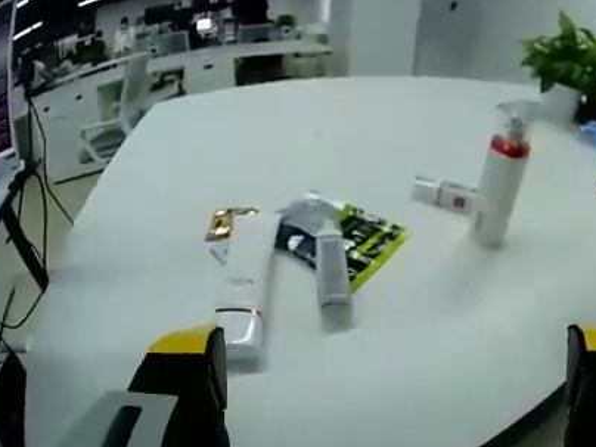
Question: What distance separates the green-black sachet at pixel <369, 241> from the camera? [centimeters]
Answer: 34.8cm from the camera.

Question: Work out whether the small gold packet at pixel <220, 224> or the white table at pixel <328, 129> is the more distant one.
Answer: The white table is deeper.

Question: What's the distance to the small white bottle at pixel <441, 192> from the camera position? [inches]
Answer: It's 14.9in away.

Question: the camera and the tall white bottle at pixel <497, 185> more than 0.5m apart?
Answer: No.

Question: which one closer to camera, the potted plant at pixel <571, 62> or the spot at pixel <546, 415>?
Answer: The spot at pixel <546, 415> is in front.

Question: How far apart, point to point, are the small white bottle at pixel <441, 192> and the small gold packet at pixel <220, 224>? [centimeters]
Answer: approx 29.5cm

